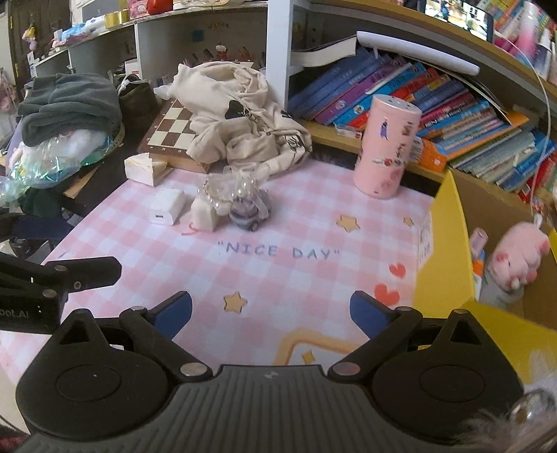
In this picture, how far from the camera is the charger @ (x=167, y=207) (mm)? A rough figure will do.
343
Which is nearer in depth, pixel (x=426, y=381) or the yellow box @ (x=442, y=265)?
pixel (x=426, y=381)
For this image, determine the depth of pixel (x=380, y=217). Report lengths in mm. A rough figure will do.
388
